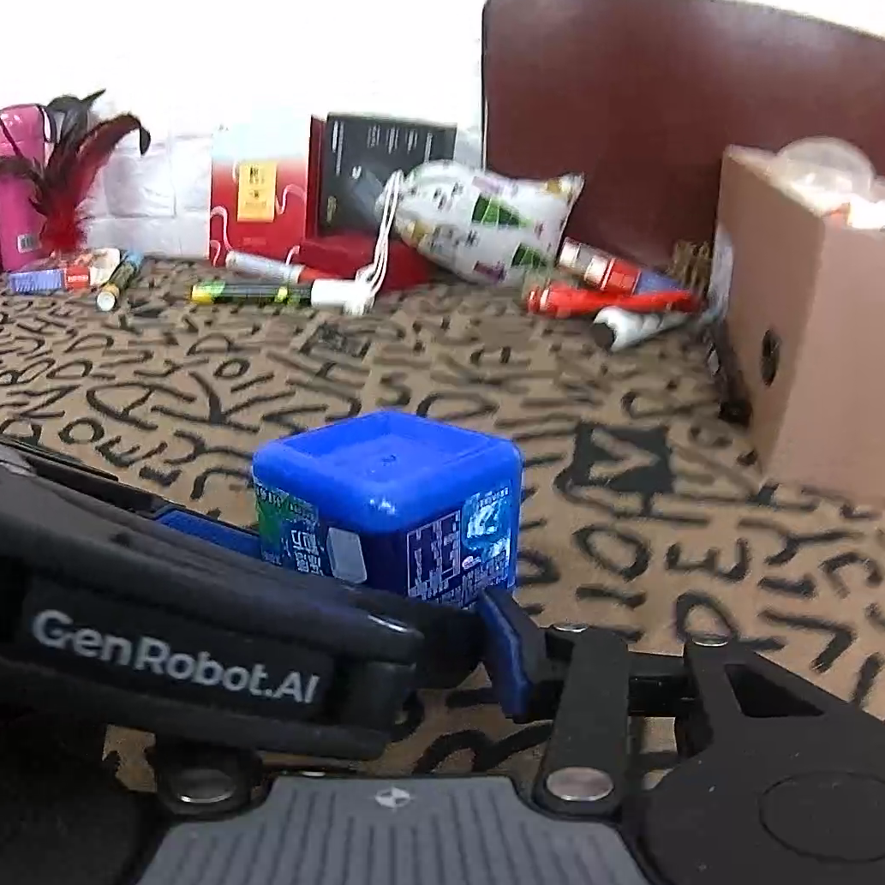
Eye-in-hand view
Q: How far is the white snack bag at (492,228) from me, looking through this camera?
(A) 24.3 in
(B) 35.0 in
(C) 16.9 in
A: (C)
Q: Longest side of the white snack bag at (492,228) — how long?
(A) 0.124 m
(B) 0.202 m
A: (A)
